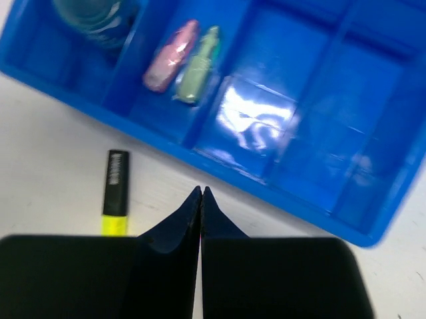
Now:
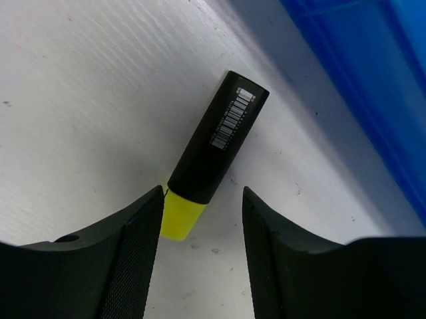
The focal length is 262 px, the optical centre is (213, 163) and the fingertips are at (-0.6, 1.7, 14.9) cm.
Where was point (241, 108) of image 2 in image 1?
[117, 162]
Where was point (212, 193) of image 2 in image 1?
[125, 210]
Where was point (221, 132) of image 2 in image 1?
[113, 176]
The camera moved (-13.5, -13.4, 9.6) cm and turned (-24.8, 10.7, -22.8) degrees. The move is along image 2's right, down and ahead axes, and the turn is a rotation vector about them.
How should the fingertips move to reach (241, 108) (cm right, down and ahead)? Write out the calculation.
In image 1: (117, 162)
Lens distortion: small
Corrected for the turn = (117, 162) rotated by (24.8, -10.7, 22.8) degrees = (74, -24)
Parallax in x = 74 − 241 = -167 px
Pixels from centre = 74 − 213 = -139 px
Depth = (focal length × move right − pixels from centre × move ahead) ÷ parallax = (262 × (-13.5) − (-139) × 9.6) ÷ (-167) = (-3537 − (-1334.4)) ÷ (-167) = -2202.6 ÷ (-167) = 13.2 cm
Right of the camera = (x − centre x) × depth ÷ focal length = (241 − 213) × 13.2 ÷ 262 = 1.4 cm
Down from the camera = (y − centre y) × depth ÷ focal length = (108 − 163) × 13.2 ÷ 262 = -2.8 cm
From the fingertips = (right, down, depth) − fingertips = (1.4, -2.8, 13.2) − (-0.6, 1.7, 14.9) = (2.0, -4.5, -1.7) cm
Between the fingers? no
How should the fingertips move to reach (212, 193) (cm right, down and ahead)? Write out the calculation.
In image 1: (125, 210)
Lens distortion: small
Corrected for the turn = (125, 210) rotated by (24.8, -10.7, 22.8) degrees = (72, 41)
Parallax in y = 41 − 193 = -152 px
Pixels from centre = 41 − 163 = -122 px
Depth = (focal length × move down − pixels from centre × move ahead) ÷ parallax = (262 × (-13.4) − (-122) × 9.6) ÷ (-152) = (-3510.8 − (-1171.2)) ÷ (-152) = -2339.6 ÷ (-152) = 15.4 cm
Right of the camera = (x − centre x) × depth ÷ focal length = (212 − 213) × 15.4 ÷ 262 = -0.1 cm
Down from the camera = (y − centre y) × depth ÷ focal length = (193 − 163) × 15.4 ÷ 262 = 1.8 cm
From the fingertips = (right, down, depth) − fingertips = (-0.1, 1.8, 15.4) − (-0.6, 1.7, 14.9) = (0.5, 0.1, 0.5) cm
Between the fingers? yes
